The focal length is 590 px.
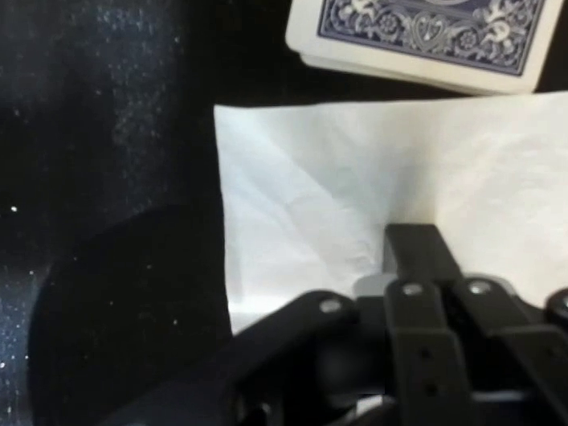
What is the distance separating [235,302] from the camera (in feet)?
0.581

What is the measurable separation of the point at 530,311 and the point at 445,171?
52mm

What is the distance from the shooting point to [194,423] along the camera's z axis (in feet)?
0.295

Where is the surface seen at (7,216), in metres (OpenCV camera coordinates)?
(-0.076, 0.001, 0.166)

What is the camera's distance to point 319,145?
161mm

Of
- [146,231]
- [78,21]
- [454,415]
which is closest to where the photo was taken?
[454,415]

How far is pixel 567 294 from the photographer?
0.400ft

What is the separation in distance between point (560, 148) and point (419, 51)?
49mm

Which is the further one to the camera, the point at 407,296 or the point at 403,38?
the point at 403,38

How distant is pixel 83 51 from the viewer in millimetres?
150

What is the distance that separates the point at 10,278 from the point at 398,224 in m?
0.112

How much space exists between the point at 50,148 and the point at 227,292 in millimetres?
63

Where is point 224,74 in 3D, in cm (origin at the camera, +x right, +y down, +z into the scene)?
(-1.5, -3.6, 15.3)

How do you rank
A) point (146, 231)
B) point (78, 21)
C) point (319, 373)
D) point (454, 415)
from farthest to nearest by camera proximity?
point (146, 231)
point (78, 21)
point (319, 373)
point (454, 415)

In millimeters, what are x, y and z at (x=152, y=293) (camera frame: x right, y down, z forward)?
(-38, 24, 176)

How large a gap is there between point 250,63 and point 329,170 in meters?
0.036

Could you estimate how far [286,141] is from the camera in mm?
160

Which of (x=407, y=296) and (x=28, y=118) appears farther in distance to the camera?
(x=28, y=118)

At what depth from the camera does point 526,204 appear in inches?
6.51

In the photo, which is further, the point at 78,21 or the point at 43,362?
the point at 43,362

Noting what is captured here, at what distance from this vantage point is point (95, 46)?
150 mm

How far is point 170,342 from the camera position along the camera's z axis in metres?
0.181
